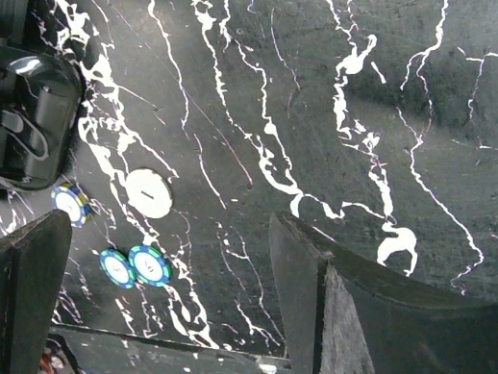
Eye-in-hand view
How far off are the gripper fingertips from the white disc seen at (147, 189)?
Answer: 157 mm
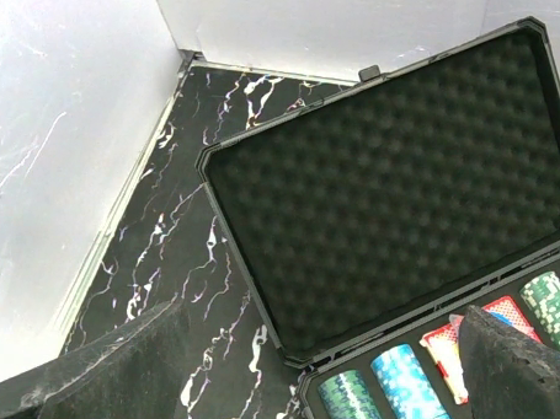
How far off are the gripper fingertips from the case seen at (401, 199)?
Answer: 355 mm
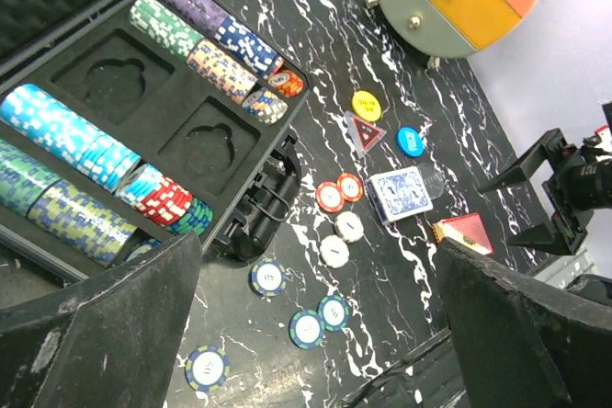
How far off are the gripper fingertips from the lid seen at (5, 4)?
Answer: 361 mm
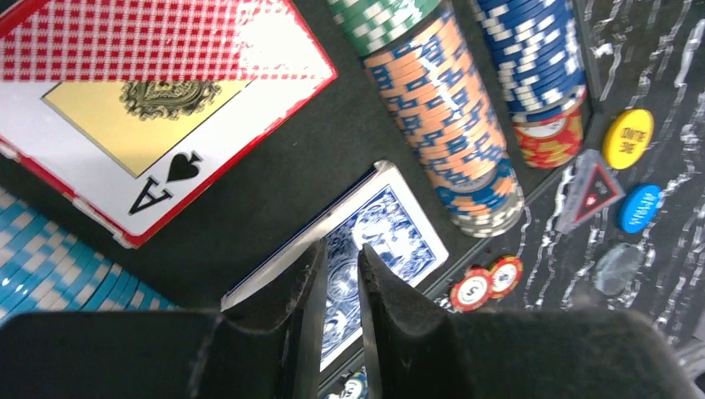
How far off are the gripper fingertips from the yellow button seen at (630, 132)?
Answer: 286 mm
